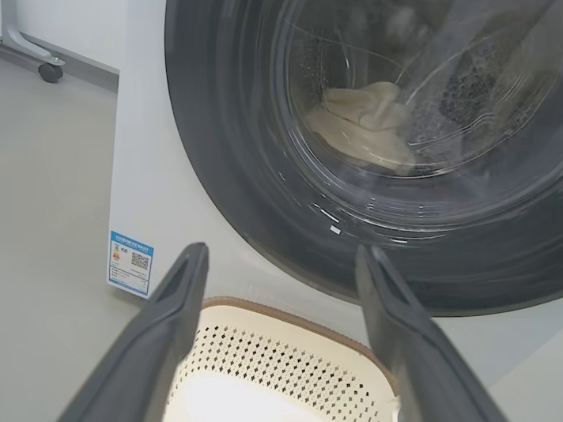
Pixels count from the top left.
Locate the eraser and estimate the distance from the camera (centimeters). There isn't an eraser in this view.
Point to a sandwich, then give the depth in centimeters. There isn't a sandwich in this view.
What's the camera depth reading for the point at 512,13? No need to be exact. 34 cm
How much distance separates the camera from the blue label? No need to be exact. 58 cm
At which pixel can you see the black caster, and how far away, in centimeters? 49,71, 111 cm
